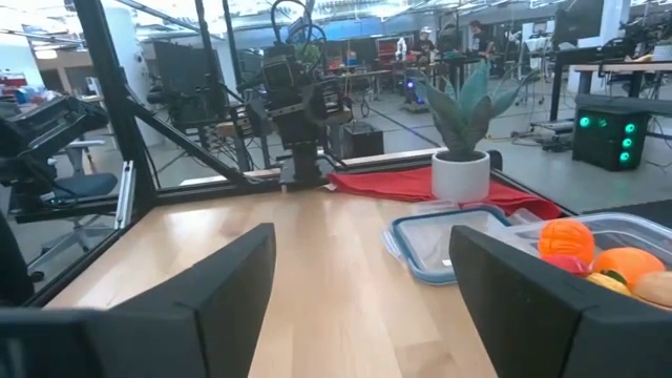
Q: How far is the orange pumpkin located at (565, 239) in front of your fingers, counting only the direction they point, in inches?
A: 7.1
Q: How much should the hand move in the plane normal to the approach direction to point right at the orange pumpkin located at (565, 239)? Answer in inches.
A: 7.9 to the right / 3.9 down
